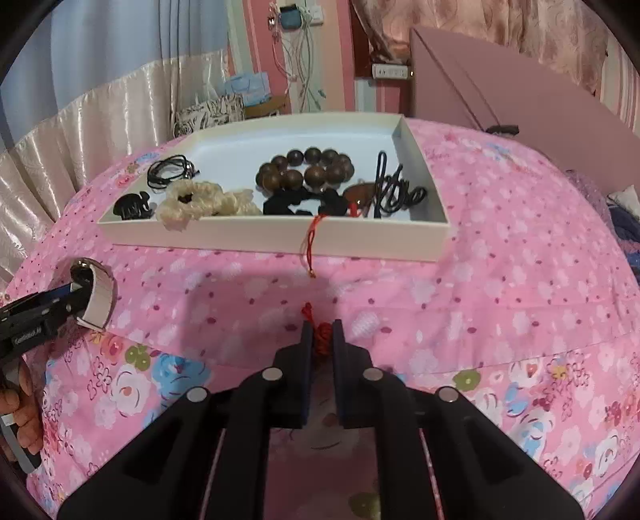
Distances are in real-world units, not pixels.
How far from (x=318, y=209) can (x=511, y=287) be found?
15.3 cm

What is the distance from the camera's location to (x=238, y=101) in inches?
25.58

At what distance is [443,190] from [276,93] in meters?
1.015

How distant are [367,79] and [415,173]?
2.938 feet

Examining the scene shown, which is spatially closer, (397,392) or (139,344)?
(397,392)

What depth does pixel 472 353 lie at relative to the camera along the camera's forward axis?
108 millimetres

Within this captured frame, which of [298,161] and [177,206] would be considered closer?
[177,206]

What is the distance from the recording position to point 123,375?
11.0 cm

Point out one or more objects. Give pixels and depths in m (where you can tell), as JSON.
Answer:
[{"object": "red knotted charm", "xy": [322, 338], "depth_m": 0.116}, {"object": "white tray", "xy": [256, 236], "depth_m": 0.160}, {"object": "cream scrunchie", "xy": [200, 202], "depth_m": 0.152}, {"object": "watch", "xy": [96, 298]}, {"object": "red cord", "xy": [309, 250]}, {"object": "pink board", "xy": [500, 96], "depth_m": 0.605}]

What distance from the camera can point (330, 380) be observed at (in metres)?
0.111

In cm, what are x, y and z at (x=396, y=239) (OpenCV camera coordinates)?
(4.6, -1.4, 14.2)

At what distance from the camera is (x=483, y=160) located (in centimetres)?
23.4

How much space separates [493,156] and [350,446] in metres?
0.350

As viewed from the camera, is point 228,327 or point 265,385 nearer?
point 265,385

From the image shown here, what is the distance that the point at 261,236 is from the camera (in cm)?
15.9

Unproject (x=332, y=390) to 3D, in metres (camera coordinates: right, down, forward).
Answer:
(0.006, 0.061, 0.107)

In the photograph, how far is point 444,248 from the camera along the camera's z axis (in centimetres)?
15.7

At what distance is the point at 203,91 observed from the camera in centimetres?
73.3
